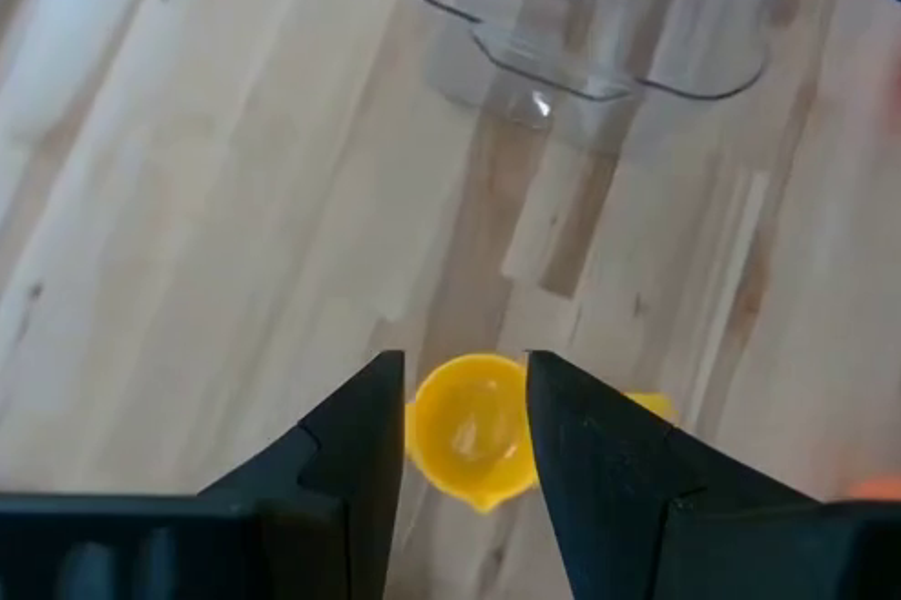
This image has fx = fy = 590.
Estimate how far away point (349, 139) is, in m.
0.354
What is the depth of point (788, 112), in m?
0.355
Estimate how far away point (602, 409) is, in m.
0.081
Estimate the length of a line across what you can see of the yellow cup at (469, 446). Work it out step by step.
Actual span: about 7.3 cm
Edge pixels: (461, 359), (475, 507)
Span in pixels = sqrt((475 - 461)^2 + (507 - 359)^2) = 149 px
